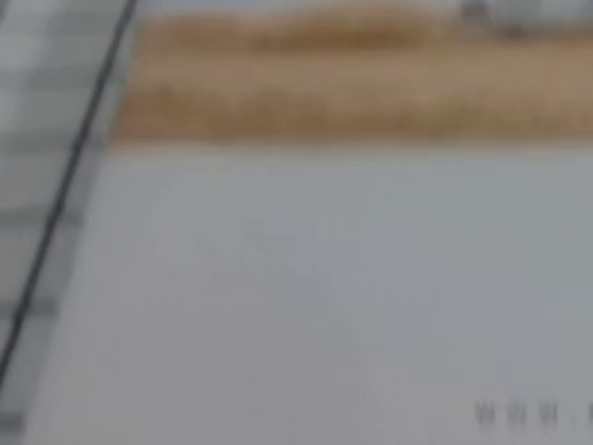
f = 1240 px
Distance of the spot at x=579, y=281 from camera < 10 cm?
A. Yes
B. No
B.
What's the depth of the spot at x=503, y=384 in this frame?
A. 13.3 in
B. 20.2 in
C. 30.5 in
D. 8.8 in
D.
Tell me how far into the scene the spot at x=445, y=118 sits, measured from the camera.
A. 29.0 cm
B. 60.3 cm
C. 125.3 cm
A.
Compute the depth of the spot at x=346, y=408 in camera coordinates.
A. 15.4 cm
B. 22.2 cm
B.
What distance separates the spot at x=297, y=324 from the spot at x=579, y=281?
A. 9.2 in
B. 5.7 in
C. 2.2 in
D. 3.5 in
C.
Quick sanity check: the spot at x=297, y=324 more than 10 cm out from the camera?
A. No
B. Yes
B.
